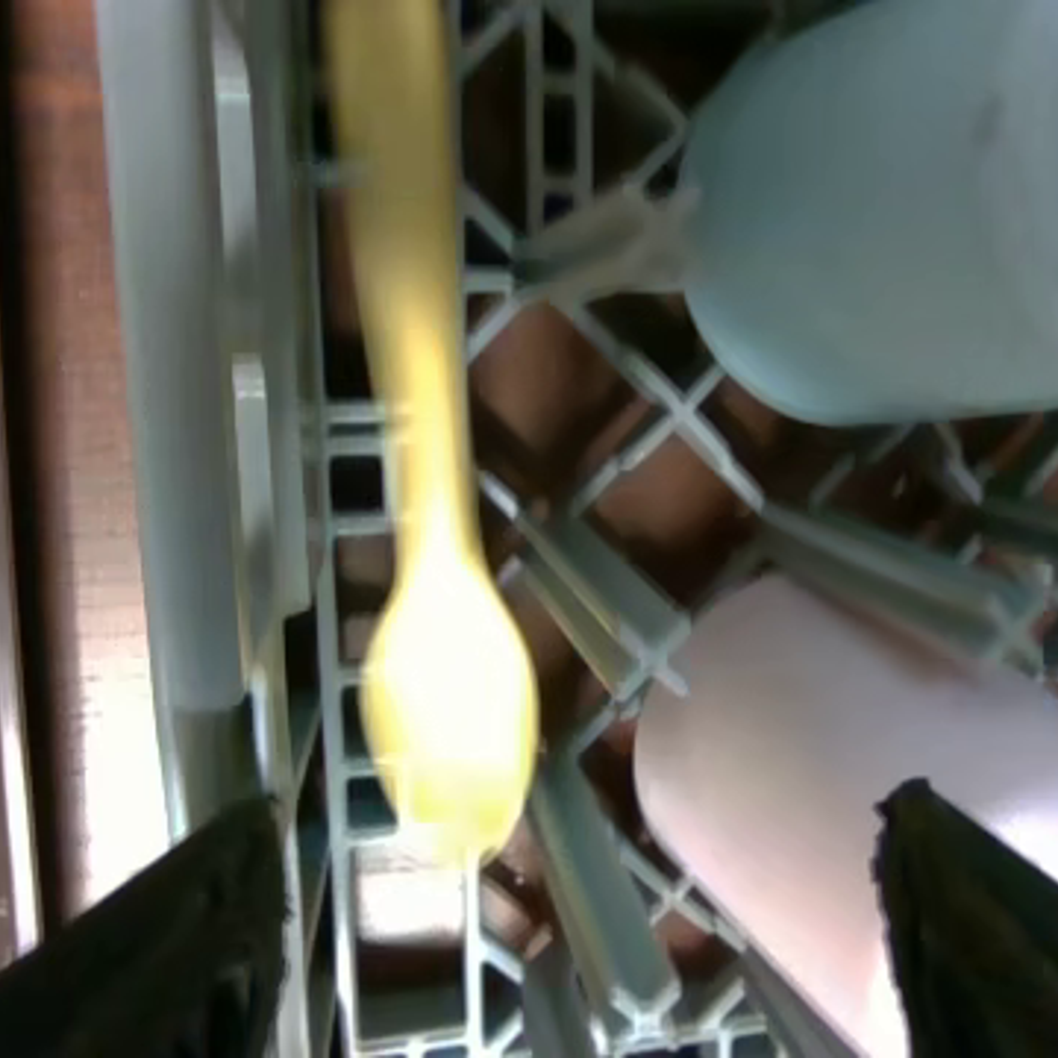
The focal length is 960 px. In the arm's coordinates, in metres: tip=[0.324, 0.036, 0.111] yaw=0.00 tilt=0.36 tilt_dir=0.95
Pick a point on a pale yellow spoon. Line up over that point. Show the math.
Pale yellow spoon: at (451, 733)
Going straight down, the gripper lands at: (468, 648)
Error right in the picture ≈ -0.004 m
Error up in the picture ≈ -0.015 m
Picture right, in the arm's axes = (cos(yaw), sin(yaw)) = (cos(0.00), sin(0.00)) = (1.000, 0.000)
Picture up, in the arm's axes = (-sin(yaw), cos(yaw)) = (0.000, 1.000)
Move = error right * picture right + error up * picture up = -0.004 * (1.000, 0.000) + (-0.015) * (0.000, 1.000) = (-0.004, -0.015) m
New position = tip + move = (0.324, 0.036) + (-0.004, -0.015) = (0.320, 0.021) m
Length of the move = sqrt((-0.004)^2 + (-0.015)^2) = 0.016 m
Lined up to begin with (within 0.02 m)? 0.016 < 0.02, so yes
